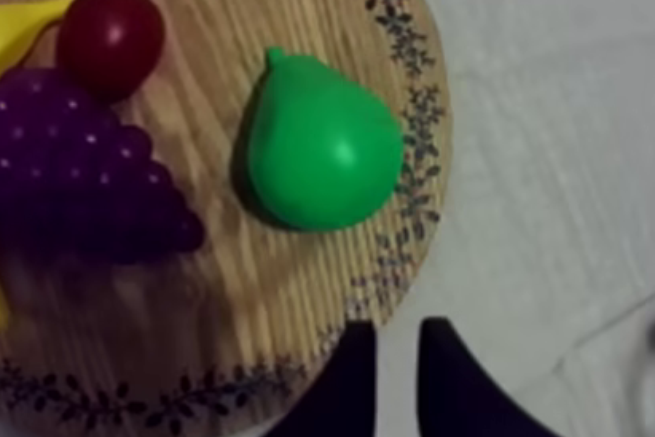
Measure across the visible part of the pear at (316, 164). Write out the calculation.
True size ≈ 7.2 cm
Opposite edges: (295, 232), (344, 75)
Size in the image = sqrt((344 - 295)^2 + (232 - 75)^2) = 164 px
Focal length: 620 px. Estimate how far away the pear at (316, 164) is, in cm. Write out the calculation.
Depth = focal length * true size / size in the image = 620 * 7.2 / 164 = 27.2 cm
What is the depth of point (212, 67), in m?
0.293
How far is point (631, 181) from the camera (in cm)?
40.6
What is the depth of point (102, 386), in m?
0.256
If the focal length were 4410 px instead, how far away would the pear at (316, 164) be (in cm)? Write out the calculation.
Depth = focal length * true size / size in the image = 4410 * 7.2 / 164 = 193.6 cm
